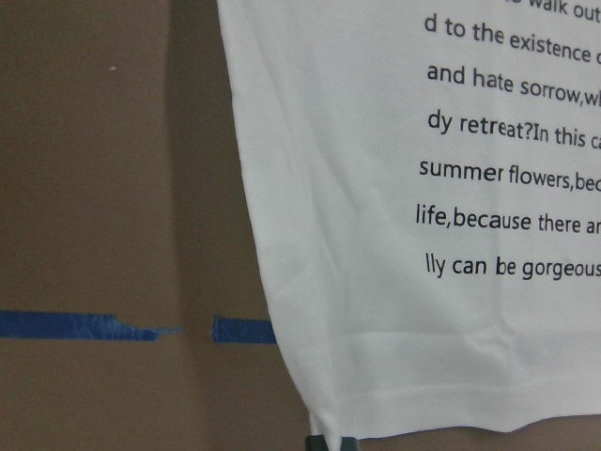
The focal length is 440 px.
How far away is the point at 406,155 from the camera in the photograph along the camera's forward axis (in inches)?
7.86

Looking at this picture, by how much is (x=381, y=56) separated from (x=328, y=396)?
0.145 meters

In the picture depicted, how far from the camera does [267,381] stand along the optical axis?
18.5 centimetres

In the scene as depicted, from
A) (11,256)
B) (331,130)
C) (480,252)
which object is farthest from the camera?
(480,252)

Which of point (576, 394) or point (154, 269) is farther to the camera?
point (576, 394)

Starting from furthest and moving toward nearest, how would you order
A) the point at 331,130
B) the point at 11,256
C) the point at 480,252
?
1. the point at 480,252
2. the point at 331,130
3. the point at 11,256

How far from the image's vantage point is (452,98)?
206 mm

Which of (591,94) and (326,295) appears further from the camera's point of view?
(591,94)

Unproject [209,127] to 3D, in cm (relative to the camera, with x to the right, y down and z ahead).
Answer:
(-3.7, -4.1, 17.8)

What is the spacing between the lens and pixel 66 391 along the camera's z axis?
0.164 metres

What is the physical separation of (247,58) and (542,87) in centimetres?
15.0

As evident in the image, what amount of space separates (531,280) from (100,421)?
0.204 meters

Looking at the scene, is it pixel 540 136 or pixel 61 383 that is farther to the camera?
pixel 540 136

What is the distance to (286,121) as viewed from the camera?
0.181 m

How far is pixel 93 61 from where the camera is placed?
0.167 meters

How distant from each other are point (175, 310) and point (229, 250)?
0.032 meters

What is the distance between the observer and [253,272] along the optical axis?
7.20 inches

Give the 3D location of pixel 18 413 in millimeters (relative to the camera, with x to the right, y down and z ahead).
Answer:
(-104, 69, 160)

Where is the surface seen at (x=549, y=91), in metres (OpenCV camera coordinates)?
(0.126, -0.069, 0.221)

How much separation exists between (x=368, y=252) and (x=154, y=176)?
3.76 inches

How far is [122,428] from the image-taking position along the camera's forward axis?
0.170 m

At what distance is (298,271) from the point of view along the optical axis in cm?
16.1

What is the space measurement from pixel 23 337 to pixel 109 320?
0.030 meters
